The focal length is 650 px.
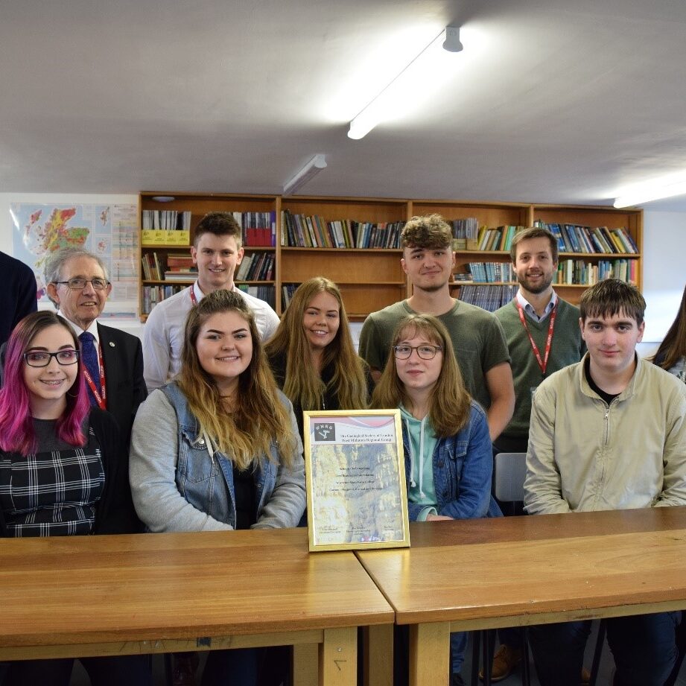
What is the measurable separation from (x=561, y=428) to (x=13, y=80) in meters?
3.43

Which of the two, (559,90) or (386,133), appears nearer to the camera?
(559,90)

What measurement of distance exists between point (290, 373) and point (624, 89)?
9.21 feet

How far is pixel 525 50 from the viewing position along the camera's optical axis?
10.8ft

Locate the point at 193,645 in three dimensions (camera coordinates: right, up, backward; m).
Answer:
(-0.27, -0.54, -1.16)

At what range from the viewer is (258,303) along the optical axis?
10.4 feet

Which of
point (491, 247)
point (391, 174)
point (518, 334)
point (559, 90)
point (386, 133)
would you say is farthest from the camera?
point (491, 247)

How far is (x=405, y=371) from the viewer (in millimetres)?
2170

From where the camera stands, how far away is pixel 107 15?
289 cm

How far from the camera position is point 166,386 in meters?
1.95

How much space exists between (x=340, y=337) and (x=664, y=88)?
2.73m

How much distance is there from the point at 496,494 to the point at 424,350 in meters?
0.70

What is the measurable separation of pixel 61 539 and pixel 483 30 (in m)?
2.79

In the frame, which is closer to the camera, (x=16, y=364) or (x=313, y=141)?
(x=16, y=364)

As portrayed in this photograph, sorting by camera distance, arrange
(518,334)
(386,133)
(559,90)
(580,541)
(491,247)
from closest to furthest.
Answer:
(580,541) → (518,334) → (559,90) → (386,133) → (491,247)

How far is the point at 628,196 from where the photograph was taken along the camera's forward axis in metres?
7.13

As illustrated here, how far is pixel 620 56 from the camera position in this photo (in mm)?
3355

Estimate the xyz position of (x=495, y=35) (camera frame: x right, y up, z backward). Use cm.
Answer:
(73, 146, -312)

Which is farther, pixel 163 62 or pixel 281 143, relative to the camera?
pixel 281 143

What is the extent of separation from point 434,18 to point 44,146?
11.1ft

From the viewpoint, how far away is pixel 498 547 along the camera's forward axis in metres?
1.55

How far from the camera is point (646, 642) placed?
1.82 meters

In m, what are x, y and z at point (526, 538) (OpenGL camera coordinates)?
(0.45, -0.48, -1.61)
